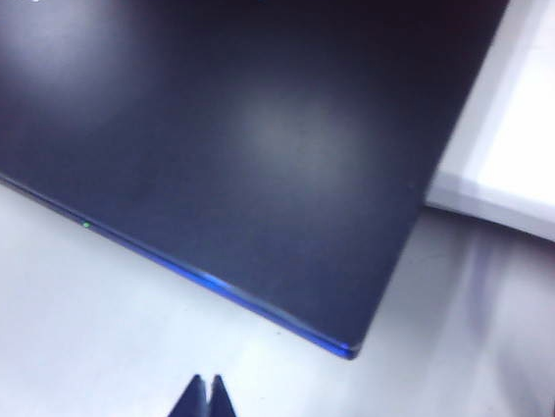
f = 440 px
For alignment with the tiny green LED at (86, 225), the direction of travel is left.
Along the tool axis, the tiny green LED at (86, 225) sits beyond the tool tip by 4 centimetres.
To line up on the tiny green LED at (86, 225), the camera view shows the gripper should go up.
